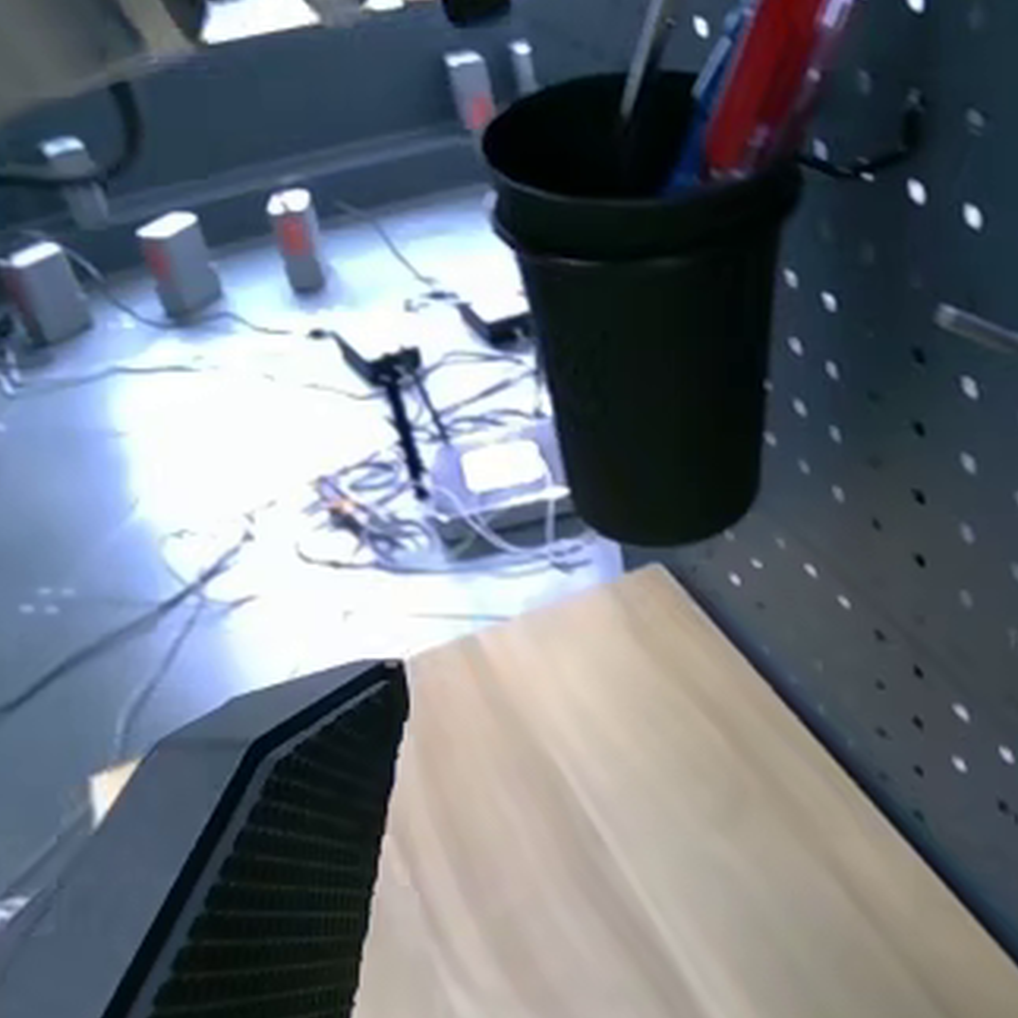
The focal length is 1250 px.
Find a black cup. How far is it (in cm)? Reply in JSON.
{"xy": [653, 285], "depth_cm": 29.5}
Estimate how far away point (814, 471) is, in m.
0.442
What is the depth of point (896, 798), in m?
0.477
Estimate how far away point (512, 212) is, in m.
0.298
